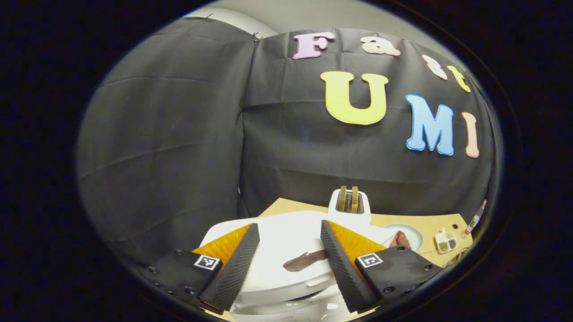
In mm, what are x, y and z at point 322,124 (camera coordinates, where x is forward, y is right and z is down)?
(578, 150, -185)

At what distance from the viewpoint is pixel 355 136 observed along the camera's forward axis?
20.80 inches

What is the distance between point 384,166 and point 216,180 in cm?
77.1

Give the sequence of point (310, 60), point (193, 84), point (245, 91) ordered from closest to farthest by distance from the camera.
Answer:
point (193, 84) → point (310, 60) → point (245, 91)

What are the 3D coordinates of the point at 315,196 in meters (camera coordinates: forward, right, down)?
(0.645, 0.135, 0.181)

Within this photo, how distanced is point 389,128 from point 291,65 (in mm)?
581

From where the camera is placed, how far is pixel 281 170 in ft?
2.26

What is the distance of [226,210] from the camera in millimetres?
705

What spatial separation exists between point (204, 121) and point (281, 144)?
384mm

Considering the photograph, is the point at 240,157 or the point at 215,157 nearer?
the point at 215,157

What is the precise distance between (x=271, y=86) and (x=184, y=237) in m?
0.96

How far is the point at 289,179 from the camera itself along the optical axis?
682mm

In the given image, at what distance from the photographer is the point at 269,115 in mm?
663

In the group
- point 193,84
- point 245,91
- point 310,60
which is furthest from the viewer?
point 245,91

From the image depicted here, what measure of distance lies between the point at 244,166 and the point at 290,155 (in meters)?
0.29

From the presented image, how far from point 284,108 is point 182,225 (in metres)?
0.79

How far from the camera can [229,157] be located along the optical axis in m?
0.70

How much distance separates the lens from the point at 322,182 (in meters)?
0.62

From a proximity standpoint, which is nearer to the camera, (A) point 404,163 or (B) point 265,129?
(A) point 404,163

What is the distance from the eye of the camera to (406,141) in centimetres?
43.6

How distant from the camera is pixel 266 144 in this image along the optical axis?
696 millimetres

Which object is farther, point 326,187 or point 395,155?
point 326,187

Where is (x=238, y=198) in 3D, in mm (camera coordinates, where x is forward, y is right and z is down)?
(787, -285, 242)
